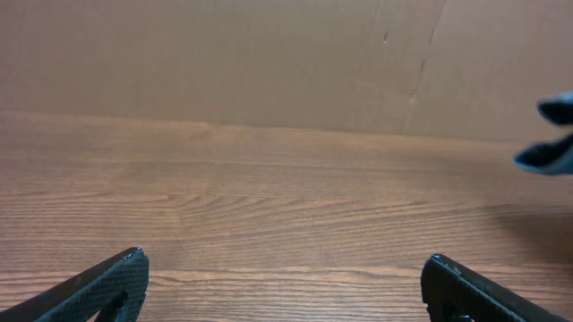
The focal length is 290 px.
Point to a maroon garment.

no maroon garment in this image

At which pixel can you see a brown cardboard wall, and how far away, in millimetres?

<268, 54>, 555 millimetres

